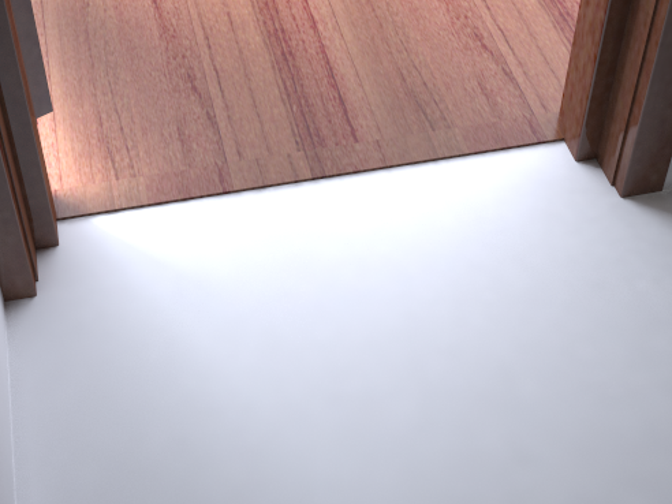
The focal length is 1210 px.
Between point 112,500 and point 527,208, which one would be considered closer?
point 112,500

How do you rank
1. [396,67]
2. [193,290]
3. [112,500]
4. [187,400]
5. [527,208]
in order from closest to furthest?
[112,500] → [187,400] → [193,290] → [527,208] → [396,67]

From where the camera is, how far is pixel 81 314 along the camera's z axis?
1.44 metres

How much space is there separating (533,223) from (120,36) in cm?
68

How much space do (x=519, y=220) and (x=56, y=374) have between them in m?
0.60

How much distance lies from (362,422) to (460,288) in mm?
227

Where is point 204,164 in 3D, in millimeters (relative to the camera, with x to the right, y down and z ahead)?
(-175, -116, 1604)

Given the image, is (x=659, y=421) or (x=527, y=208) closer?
(x=659, y=421)

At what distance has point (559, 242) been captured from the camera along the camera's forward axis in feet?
5.00

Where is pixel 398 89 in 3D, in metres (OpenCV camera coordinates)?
(0.09, -0.23, 1.71)

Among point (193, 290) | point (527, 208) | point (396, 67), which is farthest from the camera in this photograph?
point (396, 67)

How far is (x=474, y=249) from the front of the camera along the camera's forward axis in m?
1.52

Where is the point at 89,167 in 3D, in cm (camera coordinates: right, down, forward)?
(-33, -11, 160)

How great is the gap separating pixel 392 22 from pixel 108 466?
84cm

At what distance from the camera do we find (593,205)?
1.57 meters

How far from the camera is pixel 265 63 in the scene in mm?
1747

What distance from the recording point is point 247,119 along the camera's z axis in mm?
1666

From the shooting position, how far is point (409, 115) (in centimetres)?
167

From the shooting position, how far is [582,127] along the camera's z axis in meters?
1.58

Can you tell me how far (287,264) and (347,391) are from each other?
0.66 feet

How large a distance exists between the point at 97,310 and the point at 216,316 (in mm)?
142

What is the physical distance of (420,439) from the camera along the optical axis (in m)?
1.33

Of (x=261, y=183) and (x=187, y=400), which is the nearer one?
(x=187, y=400)
